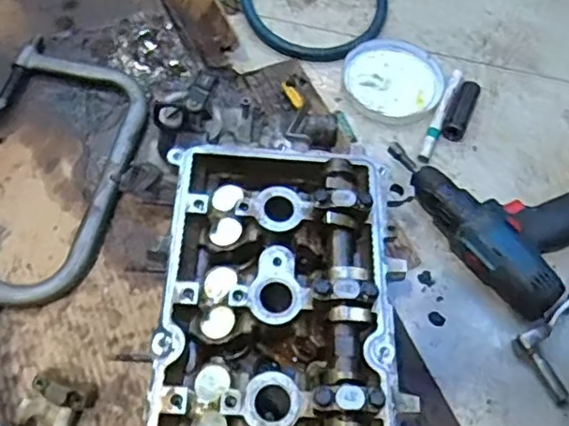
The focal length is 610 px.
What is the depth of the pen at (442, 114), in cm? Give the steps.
Edge pixels: (459, 69), (421, 162)
Physical span across the view ≈ 11.7 cm
Span in the image = √((459 − 421)² + (162 − 69)²) = 100 px
Distance = focal length × physical span ÷ span in the image = 610 × 11.7 ÷ 100 = 71.4 cm
